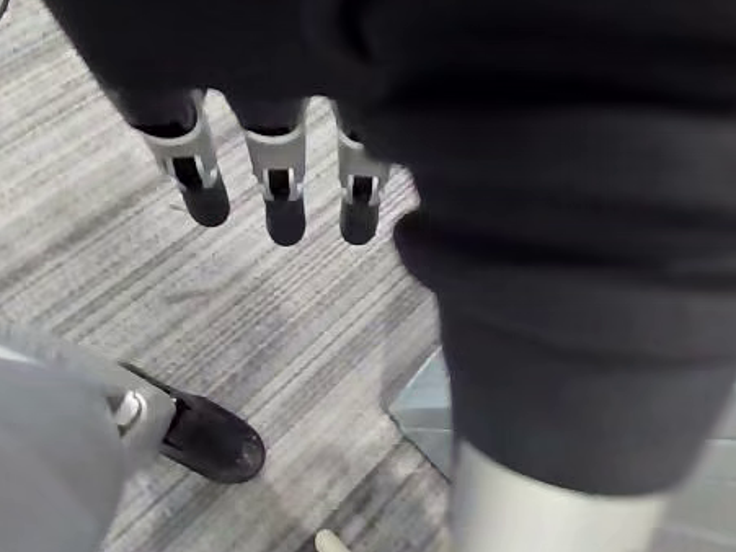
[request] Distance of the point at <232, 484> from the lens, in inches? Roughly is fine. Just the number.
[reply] 20
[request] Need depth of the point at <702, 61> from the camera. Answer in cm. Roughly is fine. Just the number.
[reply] 4
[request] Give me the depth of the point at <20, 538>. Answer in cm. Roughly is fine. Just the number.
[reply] 11
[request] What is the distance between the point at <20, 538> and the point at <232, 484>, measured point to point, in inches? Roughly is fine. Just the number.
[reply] 17
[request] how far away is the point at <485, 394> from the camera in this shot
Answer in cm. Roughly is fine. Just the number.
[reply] 6
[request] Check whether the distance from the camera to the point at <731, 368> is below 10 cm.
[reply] Yep
